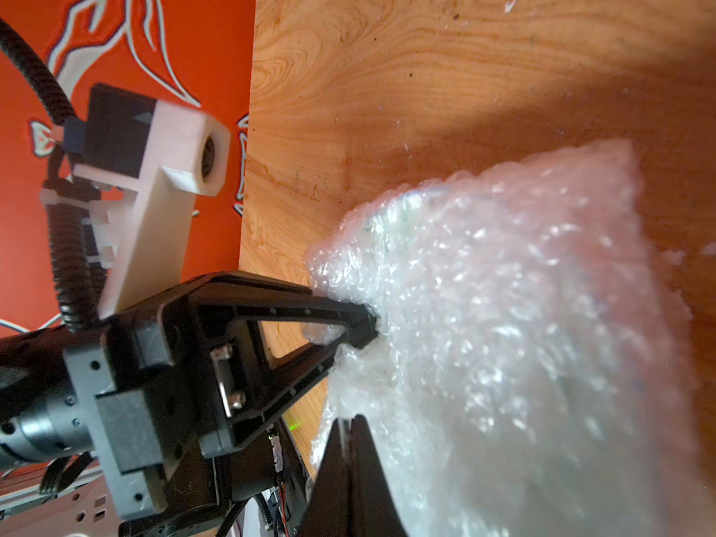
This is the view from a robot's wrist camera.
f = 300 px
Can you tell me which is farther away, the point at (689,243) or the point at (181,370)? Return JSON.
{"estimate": "point at (181,370)"}
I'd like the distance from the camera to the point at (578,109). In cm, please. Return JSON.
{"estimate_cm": 10.9}
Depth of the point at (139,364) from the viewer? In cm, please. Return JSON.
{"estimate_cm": 10.2}
